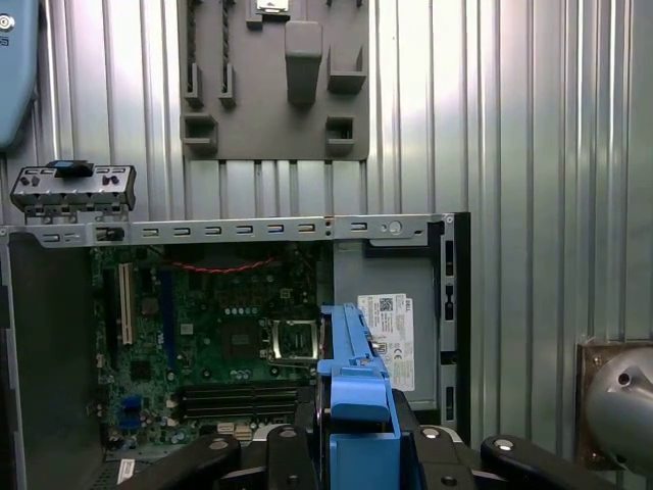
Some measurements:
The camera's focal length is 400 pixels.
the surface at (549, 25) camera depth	18 inches
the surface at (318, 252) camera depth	18 inches
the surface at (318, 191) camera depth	18 inches
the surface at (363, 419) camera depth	5 inches
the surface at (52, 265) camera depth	14 inches
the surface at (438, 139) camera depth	18 inches
